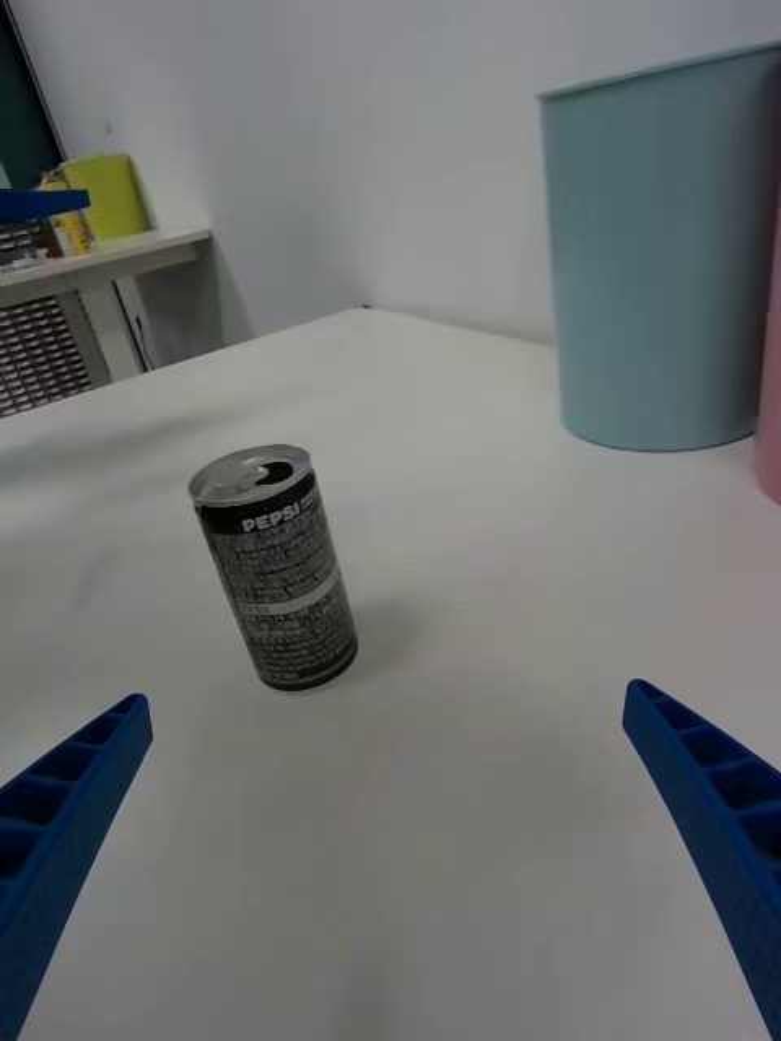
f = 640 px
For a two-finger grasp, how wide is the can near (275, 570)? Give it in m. 0.050 meters
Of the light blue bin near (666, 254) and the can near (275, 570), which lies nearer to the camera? The can
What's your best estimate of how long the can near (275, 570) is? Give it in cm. 11.2 centimeters
